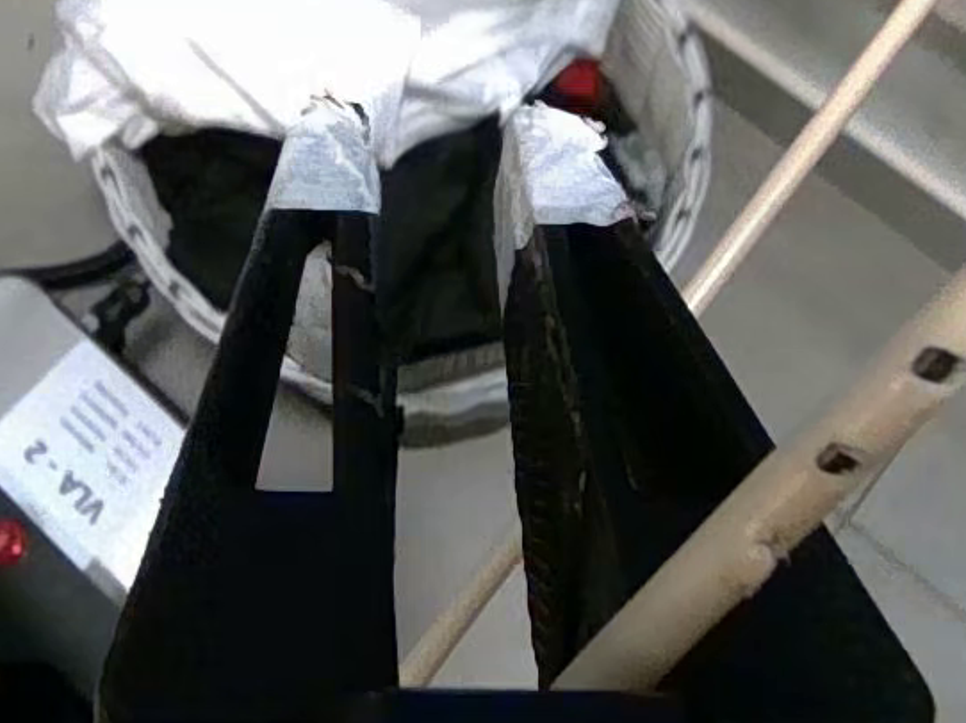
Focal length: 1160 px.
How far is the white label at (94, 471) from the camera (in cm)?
66.7
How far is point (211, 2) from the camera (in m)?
0.64
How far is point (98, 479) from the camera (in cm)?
68.8
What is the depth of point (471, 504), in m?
0.92
